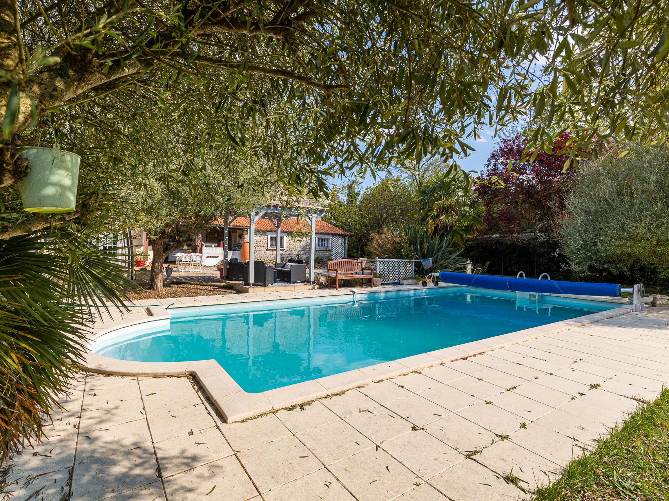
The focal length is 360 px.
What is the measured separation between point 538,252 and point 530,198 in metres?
2.38

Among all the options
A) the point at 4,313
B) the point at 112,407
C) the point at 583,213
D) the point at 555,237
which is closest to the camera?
the point at 4,313

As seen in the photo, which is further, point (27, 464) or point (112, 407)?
point (112, 407)

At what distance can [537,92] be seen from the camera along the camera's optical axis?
2336 mm

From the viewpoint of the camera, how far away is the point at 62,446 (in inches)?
103

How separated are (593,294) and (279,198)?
10.8 meters

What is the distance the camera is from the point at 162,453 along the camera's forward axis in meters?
2.55

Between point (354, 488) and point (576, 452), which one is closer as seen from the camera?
point (354, 488)

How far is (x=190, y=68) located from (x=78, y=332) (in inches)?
117

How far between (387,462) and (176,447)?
1545mm

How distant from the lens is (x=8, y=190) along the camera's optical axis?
6.76 feet

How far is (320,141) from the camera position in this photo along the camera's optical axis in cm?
301

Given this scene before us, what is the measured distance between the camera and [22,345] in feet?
6.99

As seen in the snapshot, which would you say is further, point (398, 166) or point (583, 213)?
point (583, 213)

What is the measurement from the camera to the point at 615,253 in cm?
947

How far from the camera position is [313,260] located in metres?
12.9

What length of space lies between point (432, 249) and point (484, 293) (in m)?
2.87

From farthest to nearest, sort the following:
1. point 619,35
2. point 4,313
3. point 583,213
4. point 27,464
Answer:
point 583,213, point 27,464, point 4,313, point 619,35

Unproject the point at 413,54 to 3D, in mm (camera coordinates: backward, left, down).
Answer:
(-2702, -602, -1491)

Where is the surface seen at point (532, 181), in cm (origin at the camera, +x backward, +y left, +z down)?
(-1534, -859, -300)

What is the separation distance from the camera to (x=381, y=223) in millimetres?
21476

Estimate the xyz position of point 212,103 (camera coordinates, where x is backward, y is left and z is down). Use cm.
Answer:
(-323, 111, -133)

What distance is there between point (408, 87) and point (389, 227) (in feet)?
55.6
